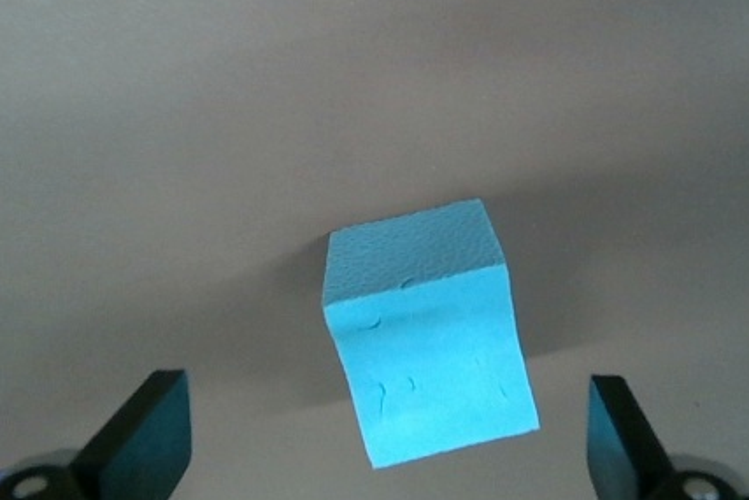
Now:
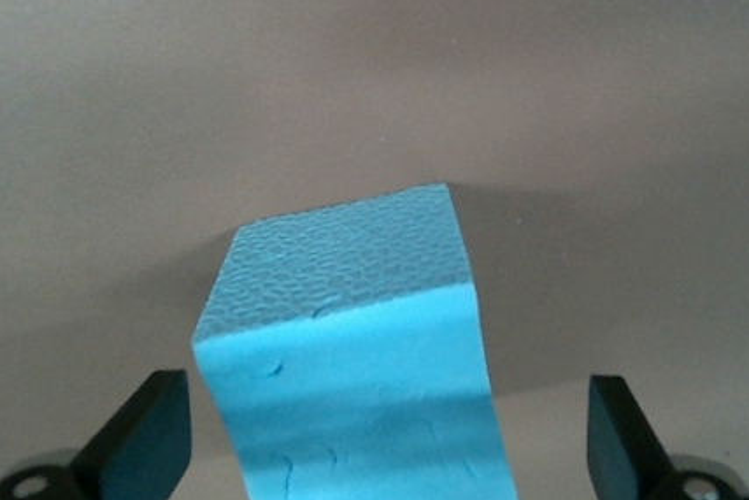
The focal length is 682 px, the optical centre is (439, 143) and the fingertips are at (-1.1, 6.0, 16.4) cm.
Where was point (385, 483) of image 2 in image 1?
[447, 403]
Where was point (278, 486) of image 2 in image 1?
[376, 406]
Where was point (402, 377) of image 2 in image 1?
[459, 329]
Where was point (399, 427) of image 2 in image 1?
[456, 364]
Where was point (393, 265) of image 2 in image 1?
[451, 254]
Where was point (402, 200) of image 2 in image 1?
[450, 211]
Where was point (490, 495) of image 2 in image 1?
[518, 413]
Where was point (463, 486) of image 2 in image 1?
[500, 406]
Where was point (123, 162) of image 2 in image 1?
[248, 185]
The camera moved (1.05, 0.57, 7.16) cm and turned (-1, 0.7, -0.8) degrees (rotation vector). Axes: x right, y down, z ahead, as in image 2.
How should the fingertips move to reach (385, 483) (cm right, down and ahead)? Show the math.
Match in image 1: (447, 403)
Lens distortion: small
Without the rotation = (447, 403) rotated by (1, -0.7, 0.8) degrees = (435, 389)
Shift in y = 389 - 483 = -94 px
Pixels from centre = 389 - 143 = 246 px
Depth = (focal length * move down - pixels from centre * move ahead) / shift = (682 * 0.57 - 246 * 7.16) / (-94) = (388.74 - 1761.36) / (-94) = -1372.62 / (-94) = 14.6 cm
Right of the camera = (x - centre x) * depth / focal length = (385 - 439) * 14.6 / 682 = -1.2 cm
Down from the camera = (y - centre y) * depth / focal length = (483 - 143) * 14.6 / 682 = 7.3 cm
From the fingertips = (right, down, depth) - fingertips = (-1.2, 7.3, 14.6) - (-1.1, 6.0, 16.4) = (-0.1, 1.3, -1.8) cm
Between the fingers? maybe
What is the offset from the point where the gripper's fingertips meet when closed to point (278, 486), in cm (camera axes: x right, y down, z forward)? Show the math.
Match in image 1: (376, 406)
Lens distortion: small
Without the rotation = (376, 406) rotated by (1, -0.7, 0.8) degrees = (364, 392)
Shift in y = 392 - 486 = -94 px
Pixels from centre = 392 - 143 = 249 px
Depth = (focal length * move down - pixels from centre * move ahead) / shift = (682 * 0.57 - 249 * 7.16) / (-94) = (388.74 - 1782.84) / (-94) = -1394.1 / (-94) = 14.8 cm
Right of the camera = (x - centre x) * depth / focal length = (278 - 439) * 14.8 / 682 = -3.5 cm
Down from the camera = (y - centre y) * depth / focal length = (486 - 143) * 14.8 / 682 = 7.4 cm
From the fingertips = (right, down, depth) - fingertips = (-3.5, 7.4, 14.8) - (-1.1, 6.0, 16.4) = (-2.4, 1.4, -1.6) cm
Between the fingers? maybe
